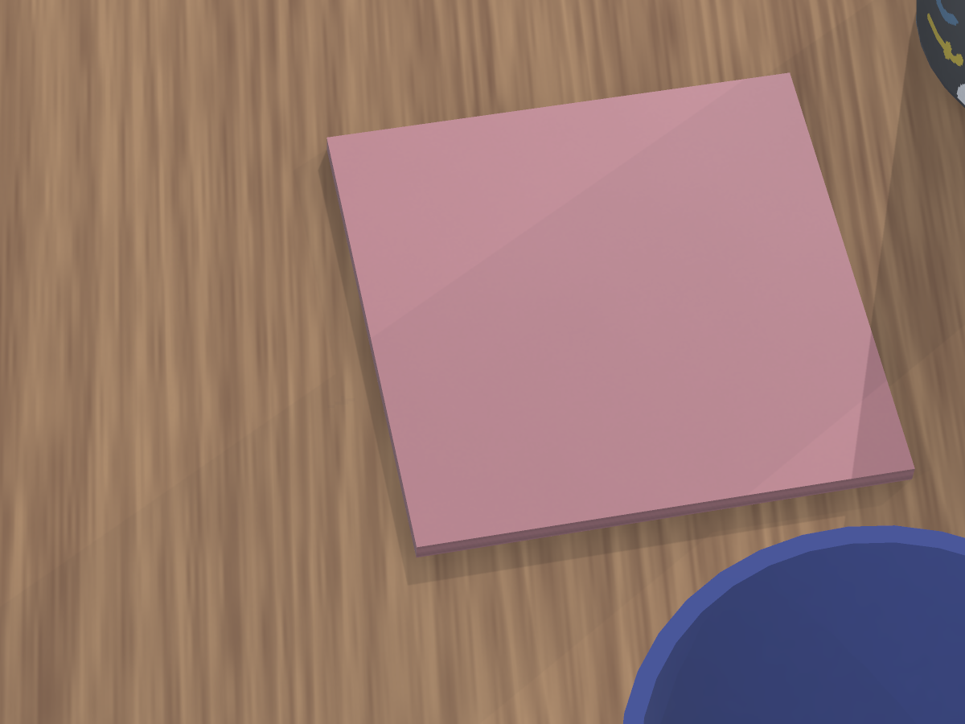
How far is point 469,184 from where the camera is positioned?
0.655 metres

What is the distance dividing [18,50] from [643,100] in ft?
0.415

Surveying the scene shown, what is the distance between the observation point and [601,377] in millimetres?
631

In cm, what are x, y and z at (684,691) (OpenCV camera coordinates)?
(3.1, 5.0, 51.0)

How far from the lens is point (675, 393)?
63.0 cm

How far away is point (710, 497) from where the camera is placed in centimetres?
61.8

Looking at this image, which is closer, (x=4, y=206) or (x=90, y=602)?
(x=90, y=602)

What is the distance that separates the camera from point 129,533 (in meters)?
0.614

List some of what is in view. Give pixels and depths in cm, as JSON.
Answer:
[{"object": "tile", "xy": [611, 314], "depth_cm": 63.9}]

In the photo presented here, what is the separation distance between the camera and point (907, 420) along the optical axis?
63.3 centimetres

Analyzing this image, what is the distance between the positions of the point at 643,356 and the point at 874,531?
132mm

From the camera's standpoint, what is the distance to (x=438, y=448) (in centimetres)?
62.2

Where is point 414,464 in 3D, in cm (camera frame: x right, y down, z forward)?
(-1.3, 1.9, 61.9)

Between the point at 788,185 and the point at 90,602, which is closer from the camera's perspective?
the point at 90,602

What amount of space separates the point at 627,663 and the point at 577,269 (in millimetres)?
84

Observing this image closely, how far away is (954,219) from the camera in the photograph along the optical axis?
65.9cm

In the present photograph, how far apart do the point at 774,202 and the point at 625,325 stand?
1.66 inches
